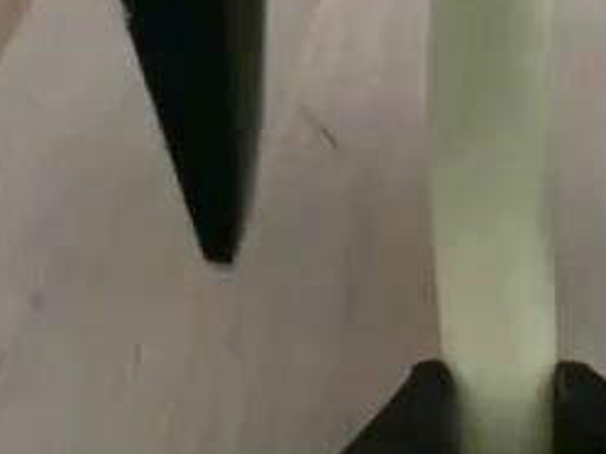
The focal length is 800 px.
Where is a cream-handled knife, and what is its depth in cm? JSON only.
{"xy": [489, 184], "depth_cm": 11.2}
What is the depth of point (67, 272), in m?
0.12
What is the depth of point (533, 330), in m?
0.10
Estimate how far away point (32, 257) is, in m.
0.12
